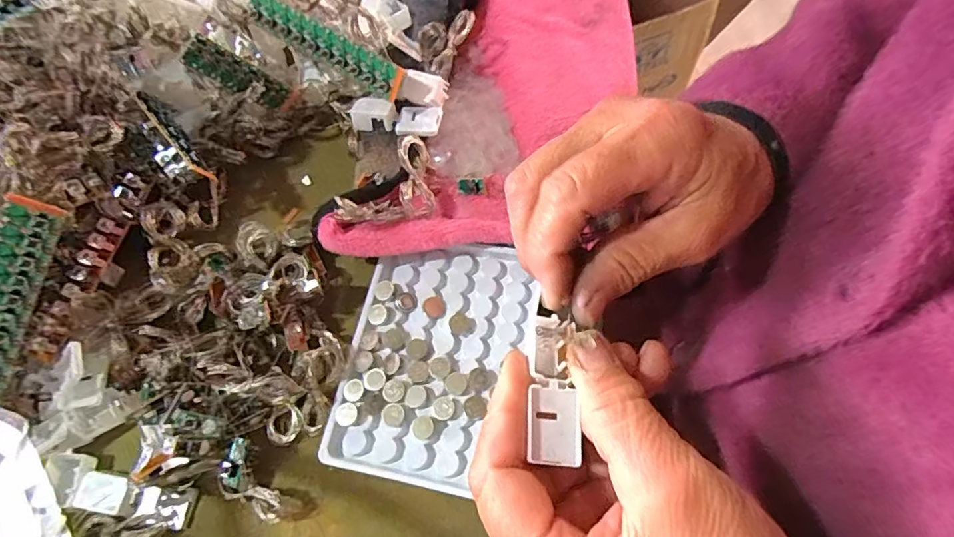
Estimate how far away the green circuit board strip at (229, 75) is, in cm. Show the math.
Edge pixels: (186, 46), (285, 101)
True size ≈ 6.6 cm
Size in the image = sqrt((285 - 186)^2 + (101 - 46)^2) = 113 px
Focal length ≈ 520 px
Distance from the camera = focal length * true size / size in the image = 520 * 6.6 / 113 = 30.4 cm
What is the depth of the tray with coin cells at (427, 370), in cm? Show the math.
Edge pixels: (477, 244), (402, 483)
True size ≈ 13.2 cm
Size in the image = sqrt((477 - 402)^2 + (483 - 244)^2) = 250 px
Distance from the camera = focal length * true size / size in the image = 520 * 13.2 / 250 = 27.5 cm
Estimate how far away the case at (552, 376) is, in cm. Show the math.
Edge pixels: (554, 313), (554, 466)
True size ≈ 5.8 cm
Size in the image = 466 - 313 = 153 px
Distance from the camera = focal length * true size / size in the image = 520 * 5.8 / 153 = 19.7 cm
